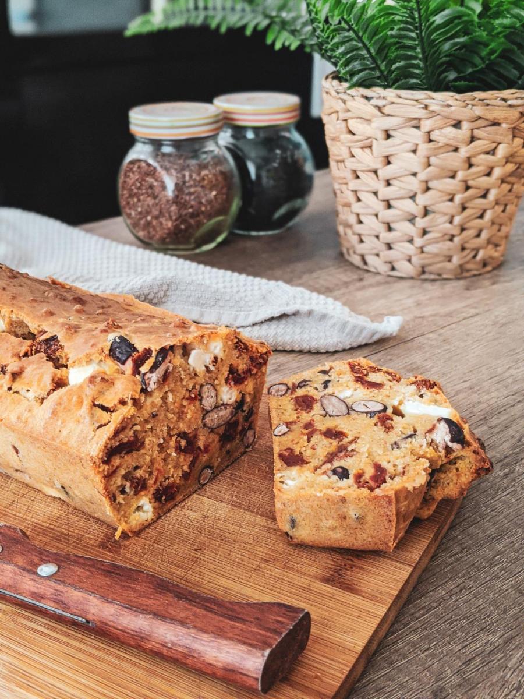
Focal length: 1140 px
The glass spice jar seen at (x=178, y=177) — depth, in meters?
0.807 m
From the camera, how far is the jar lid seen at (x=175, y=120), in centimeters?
79.9 cm
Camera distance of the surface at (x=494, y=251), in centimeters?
81.3 cm
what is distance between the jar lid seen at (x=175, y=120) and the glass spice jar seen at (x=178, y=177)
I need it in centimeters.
4.0 cm
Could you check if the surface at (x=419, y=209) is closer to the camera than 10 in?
no
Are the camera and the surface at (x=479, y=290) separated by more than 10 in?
yes
